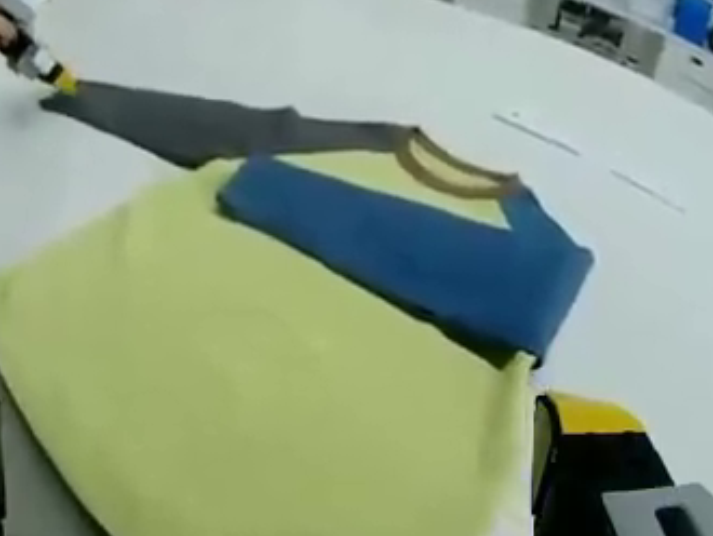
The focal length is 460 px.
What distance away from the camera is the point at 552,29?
154.76 inches

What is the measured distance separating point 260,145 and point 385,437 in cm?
31.4

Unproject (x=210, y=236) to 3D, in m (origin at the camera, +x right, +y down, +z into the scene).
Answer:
(-0.113, -0.023, 0.343)

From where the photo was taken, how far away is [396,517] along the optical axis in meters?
0.22

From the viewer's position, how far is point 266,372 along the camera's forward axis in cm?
26.9

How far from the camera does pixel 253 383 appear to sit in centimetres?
26.3

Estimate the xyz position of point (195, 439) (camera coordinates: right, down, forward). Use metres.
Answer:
(-0.085, 0.098, 0.231)

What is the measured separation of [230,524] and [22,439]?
0.433 feet

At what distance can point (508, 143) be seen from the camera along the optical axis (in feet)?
1.70

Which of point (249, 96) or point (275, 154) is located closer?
point (275, 154)

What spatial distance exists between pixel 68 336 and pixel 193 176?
0.19 meters

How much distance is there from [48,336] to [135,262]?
0.09 m

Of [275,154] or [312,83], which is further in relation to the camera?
[312,83]

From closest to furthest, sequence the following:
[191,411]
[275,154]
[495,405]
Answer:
[191,411] → [495,405] → [275,154]

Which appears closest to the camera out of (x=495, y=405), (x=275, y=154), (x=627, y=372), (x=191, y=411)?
(x=191, y=411)

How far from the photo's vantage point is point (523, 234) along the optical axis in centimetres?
39.2

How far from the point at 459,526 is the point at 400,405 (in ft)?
0.27

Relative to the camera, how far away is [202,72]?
1.853ft

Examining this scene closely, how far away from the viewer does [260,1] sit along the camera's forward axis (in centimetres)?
87.2

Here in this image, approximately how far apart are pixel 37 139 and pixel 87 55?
28.2 cm

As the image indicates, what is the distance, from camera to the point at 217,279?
0.32m

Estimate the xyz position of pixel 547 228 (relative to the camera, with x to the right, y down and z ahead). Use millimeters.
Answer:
(180, -32, 402)

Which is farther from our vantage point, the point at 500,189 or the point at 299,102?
the point at 299,102
